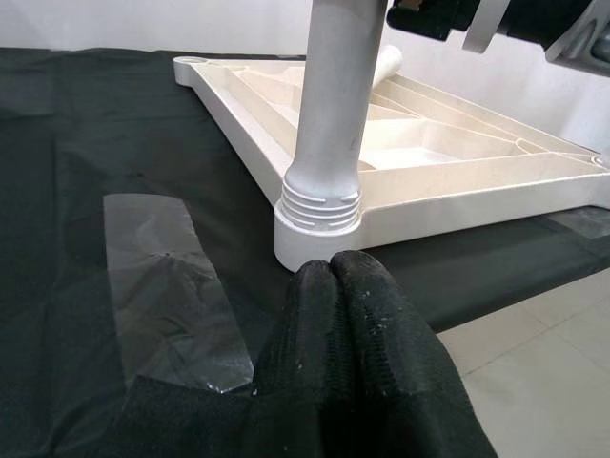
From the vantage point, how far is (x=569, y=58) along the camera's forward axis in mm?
174

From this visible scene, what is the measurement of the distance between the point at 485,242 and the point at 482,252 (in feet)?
0.05

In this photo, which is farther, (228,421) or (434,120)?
(434,120)

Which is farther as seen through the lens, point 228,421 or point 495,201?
point 495,201

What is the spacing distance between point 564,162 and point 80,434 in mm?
420

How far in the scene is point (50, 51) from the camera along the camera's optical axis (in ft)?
2.16

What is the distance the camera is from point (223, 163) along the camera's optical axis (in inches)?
14.25

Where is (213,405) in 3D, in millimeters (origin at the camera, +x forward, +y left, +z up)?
(63, 15, -29)

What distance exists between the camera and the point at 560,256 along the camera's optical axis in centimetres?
30.5

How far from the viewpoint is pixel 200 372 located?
171mm

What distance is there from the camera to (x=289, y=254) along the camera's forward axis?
232 mm

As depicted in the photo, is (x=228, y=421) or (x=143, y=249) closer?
(x=228, y=421)

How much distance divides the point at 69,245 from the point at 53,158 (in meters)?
0.14

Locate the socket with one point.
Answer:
[303, 248]

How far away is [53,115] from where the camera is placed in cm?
41.4

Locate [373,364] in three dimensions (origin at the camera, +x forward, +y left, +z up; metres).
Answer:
(0.060, -0.011, -0.021)

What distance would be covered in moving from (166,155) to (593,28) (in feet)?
1.06

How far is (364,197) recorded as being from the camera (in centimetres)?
24.8
